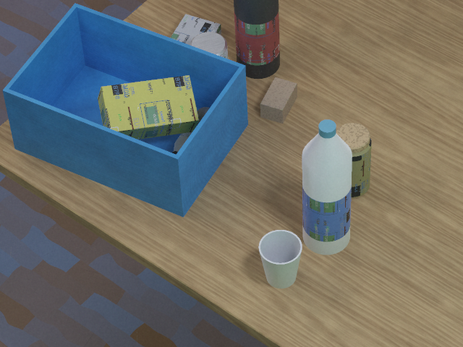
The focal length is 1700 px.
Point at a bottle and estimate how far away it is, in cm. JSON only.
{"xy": [326, 191], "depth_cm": 299.6}
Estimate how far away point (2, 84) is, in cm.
438.3
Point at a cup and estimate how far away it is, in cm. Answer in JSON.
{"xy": [281, 257], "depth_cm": 311.2}
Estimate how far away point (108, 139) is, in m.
3.15
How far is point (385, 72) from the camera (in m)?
3.43
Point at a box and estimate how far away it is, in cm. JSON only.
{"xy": [278, 100], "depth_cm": 333.4}
